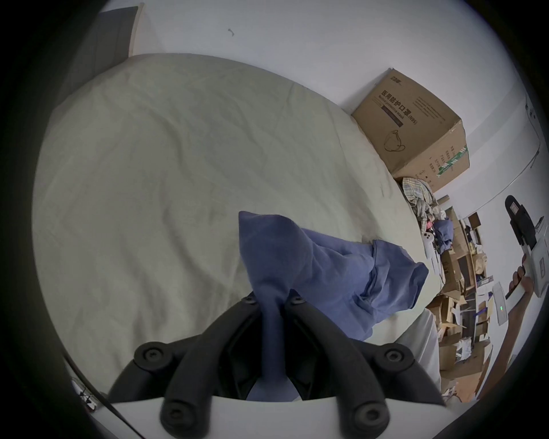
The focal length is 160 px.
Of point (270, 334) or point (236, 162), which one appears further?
point (236, 162)

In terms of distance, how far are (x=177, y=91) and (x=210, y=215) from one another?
0.357 m

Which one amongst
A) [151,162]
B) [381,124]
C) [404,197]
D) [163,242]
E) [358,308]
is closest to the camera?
[163,242]

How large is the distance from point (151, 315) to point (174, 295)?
3.5cm

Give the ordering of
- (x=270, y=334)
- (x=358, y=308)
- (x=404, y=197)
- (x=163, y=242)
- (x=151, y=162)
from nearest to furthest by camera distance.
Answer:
1. (x=270, y=334)
2. (x=163, y=242)
3. (x=151, y=162)
4. (x=358, y=308)
5. (x=404, y=197)

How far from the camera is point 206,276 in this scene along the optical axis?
0.155m

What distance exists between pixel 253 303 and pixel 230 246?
103mm

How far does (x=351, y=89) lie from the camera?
755mm

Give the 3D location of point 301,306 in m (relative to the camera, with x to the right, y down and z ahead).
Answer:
(0.015, 0.049, 0.082)

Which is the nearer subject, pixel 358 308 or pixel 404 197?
pixel 358 308

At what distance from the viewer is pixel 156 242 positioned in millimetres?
144

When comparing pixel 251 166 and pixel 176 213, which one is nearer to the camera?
pixel 176 213

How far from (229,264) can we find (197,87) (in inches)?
17.87

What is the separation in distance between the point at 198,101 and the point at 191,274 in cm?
35.8

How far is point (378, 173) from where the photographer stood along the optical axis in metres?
0.533

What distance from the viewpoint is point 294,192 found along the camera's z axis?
26.6cm

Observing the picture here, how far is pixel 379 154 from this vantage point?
71.8cm

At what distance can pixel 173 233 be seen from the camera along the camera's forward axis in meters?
0.157

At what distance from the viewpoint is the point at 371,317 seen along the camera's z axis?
0.693 feet

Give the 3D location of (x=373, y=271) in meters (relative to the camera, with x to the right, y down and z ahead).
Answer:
(0.185, 0.096, 0.258)

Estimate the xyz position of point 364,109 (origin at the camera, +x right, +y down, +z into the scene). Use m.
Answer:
(0.594, -0.741, 0.807)

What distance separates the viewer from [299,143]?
1.153ft

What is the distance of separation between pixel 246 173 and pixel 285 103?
38.5 centimetres
